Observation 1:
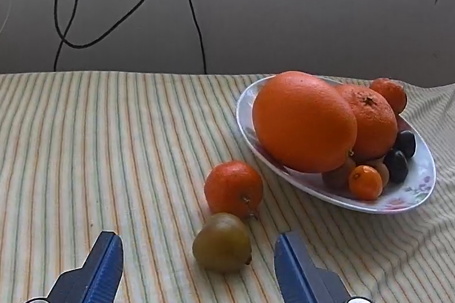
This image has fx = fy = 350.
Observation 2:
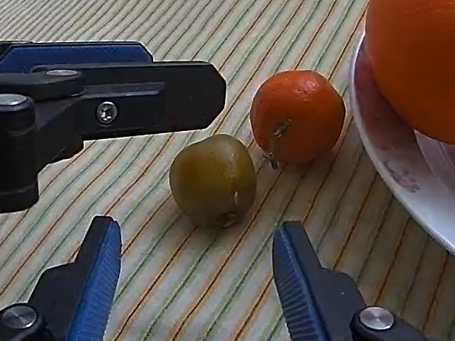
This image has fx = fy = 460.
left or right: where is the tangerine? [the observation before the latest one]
right
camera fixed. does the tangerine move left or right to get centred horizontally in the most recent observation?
left
